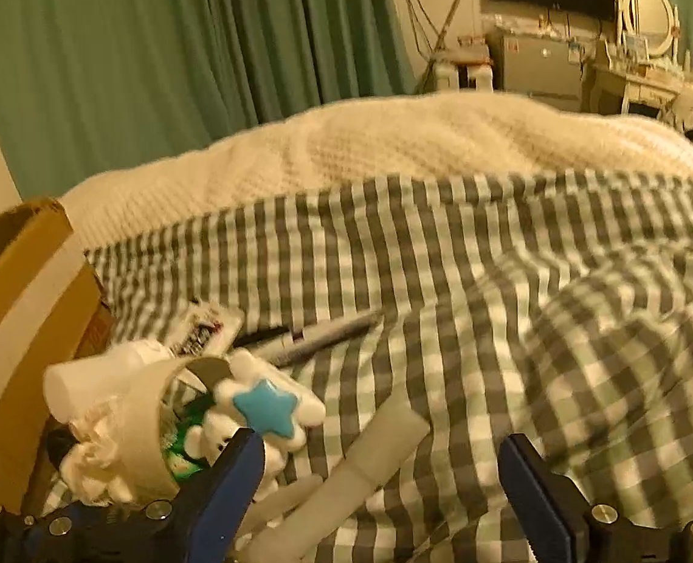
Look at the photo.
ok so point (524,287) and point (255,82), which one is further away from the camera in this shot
point (255,82)
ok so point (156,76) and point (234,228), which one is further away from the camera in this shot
point (156,76)
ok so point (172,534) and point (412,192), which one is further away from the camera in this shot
point (412,192)
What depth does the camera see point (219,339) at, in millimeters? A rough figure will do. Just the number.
245
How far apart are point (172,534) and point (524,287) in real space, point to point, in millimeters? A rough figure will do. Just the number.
195
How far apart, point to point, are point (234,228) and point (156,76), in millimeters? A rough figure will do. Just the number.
1426
